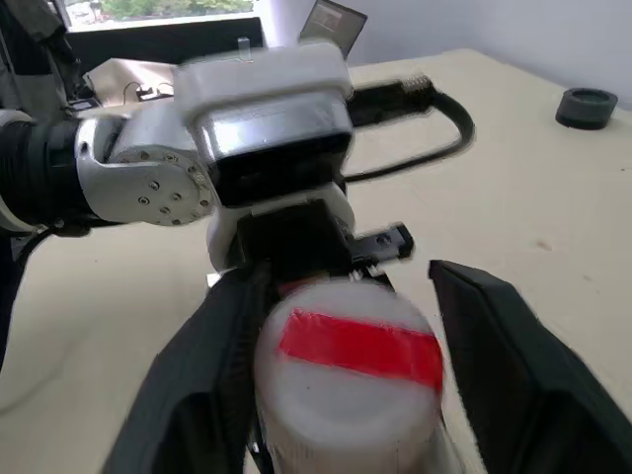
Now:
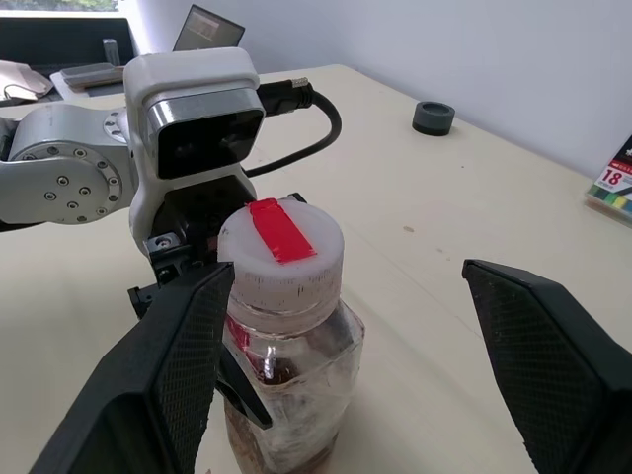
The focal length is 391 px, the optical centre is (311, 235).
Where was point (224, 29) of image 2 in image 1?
[347, 19]
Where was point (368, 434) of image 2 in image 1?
out of view
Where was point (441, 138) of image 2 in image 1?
[596, 133]
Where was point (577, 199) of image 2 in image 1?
out of view
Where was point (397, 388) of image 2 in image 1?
hidden
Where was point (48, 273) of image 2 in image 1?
[161, 264]
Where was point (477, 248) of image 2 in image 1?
out of view
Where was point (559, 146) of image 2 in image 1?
out of view
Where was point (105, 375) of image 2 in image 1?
on the gripper
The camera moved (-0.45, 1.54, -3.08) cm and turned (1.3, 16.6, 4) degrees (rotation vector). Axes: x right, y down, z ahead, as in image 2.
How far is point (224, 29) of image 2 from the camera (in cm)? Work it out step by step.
Same point in image 1: (347, 19)
Lens distortion: small
Without the rotation = (347, 19) rotated by (-1.3, -16.6, -4) degrees = (218, 28)
Shift in x = 218 − 224 = -6 px, too small to triangulate
Depth ≈ 103.5 cm
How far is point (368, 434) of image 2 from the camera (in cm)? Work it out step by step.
Same point in image 1: out of view, so can't triangulate
Depth ≈ 24.9 cm
